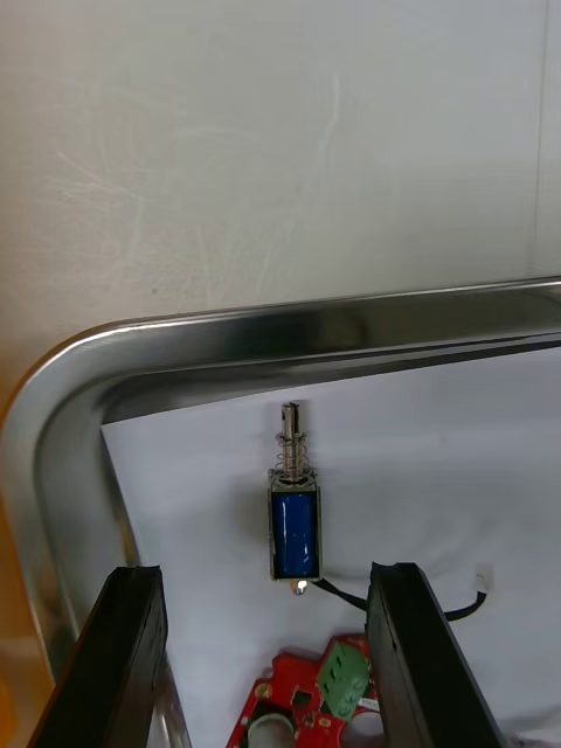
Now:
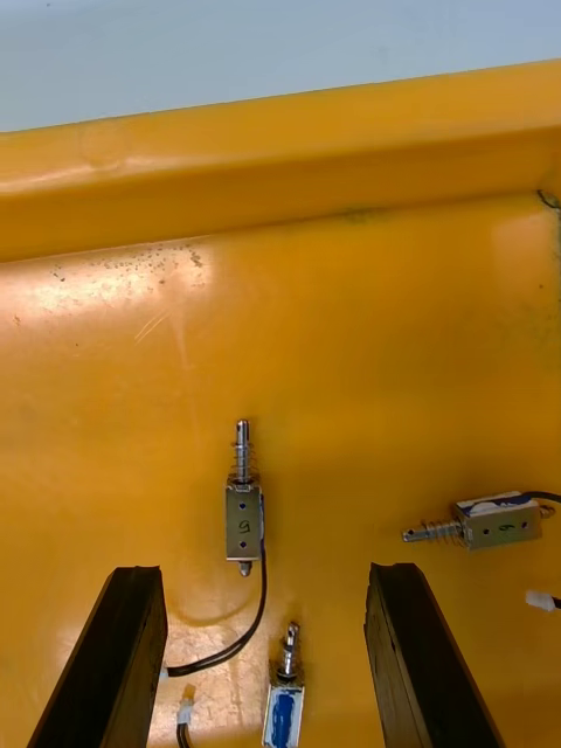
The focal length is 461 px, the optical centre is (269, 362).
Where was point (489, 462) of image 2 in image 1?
out of view
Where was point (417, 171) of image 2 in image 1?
out of view
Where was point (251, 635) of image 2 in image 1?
out of view
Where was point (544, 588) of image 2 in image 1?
out of view
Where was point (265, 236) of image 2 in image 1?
out of view
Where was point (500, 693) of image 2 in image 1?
out of view
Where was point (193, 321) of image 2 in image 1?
out of view
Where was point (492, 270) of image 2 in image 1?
out of view
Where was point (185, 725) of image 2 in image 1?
out of view
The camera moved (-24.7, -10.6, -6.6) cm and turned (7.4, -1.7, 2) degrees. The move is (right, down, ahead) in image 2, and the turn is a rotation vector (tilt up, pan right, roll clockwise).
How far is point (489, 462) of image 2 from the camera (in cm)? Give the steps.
In image 1: out of view, so can't triangulate
Depth by eye ~ 18.9 cm
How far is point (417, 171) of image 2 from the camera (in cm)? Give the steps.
In image 1: out of view, so can't triangulate
Depth by eye ~ 13.4 cm
